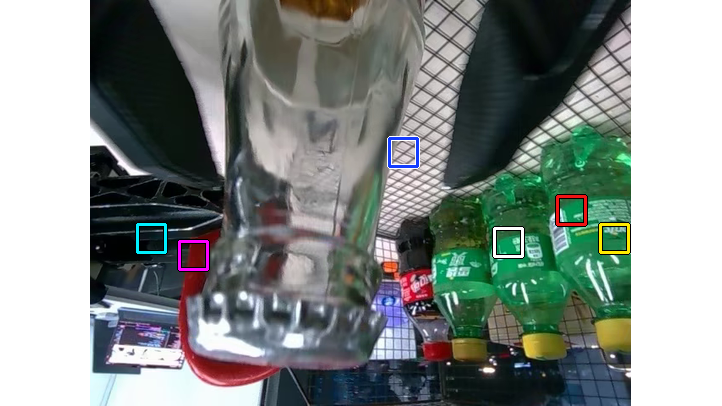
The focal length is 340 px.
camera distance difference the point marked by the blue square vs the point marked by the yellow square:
8.2 cm
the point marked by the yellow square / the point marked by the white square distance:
8.5 cm
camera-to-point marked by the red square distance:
23.8 cm
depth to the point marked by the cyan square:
12.2 cm
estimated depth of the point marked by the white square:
29.1 cm
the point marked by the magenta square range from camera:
11.5 cm
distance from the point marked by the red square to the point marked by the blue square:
13.8 cm
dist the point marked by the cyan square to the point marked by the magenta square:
2.1 cm
